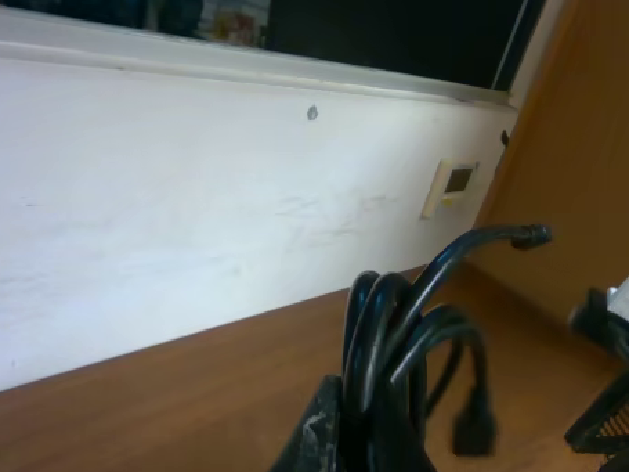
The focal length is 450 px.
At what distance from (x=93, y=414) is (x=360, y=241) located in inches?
18.90

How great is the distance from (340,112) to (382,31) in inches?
6.07

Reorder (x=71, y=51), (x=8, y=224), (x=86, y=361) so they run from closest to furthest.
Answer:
(x=71, y=51) < (x=8, y=224) < (x=86, y=361)

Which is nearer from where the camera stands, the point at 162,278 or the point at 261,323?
the point at 162,278

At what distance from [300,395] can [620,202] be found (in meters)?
0.708

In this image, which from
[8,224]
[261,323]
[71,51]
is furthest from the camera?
[261,323]

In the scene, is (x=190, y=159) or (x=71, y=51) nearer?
(x=71, y=51)

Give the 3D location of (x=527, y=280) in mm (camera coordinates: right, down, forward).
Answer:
(494, 103, 991)

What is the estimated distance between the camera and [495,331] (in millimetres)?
844

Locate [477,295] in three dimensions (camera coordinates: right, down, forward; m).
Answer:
(0.359, 0.131, 0.953)

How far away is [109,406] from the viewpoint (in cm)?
54.4

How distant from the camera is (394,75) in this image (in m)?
0.721

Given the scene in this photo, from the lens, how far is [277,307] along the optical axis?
30.24 inches

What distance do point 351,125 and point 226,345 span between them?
37.1cm

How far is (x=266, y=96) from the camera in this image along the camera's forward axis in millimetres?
557

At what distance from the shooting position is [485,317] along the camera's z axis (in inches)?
34.58

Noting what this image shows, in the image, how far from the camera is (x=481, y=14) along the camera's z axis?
800 millimetres

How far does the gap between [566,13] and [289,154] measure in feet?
2.231

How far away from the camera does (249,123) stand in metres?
0.562

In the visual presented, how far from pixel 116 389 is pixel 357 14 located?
0.586 metres

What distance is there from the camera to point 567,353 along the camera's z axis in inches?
32.35

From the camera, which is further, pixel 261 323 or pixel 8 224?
pixel 261 323

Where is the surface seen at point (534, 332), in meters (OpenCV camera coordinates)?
(0.448, 0.198, 0.868)
